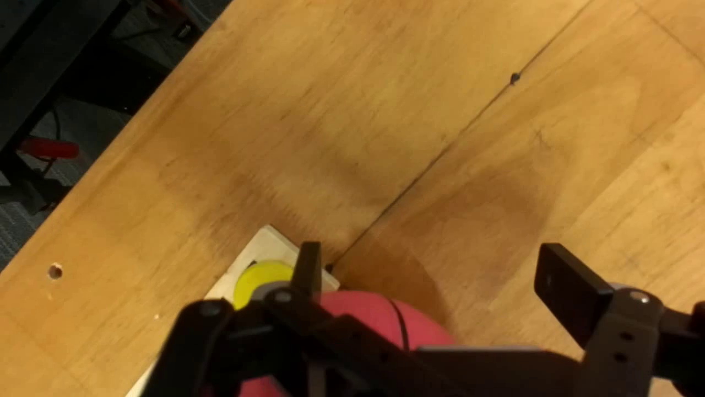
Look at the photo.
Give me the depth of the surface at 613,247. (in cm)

22

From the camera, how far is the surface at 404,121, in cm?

22

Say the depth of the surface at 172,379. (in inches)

3

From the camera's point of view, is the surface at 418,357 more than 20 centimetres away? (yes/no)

No.

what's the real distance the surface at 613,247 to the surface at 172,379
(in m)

0.22

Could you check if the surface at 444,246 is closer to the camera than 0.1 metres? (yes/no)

No.

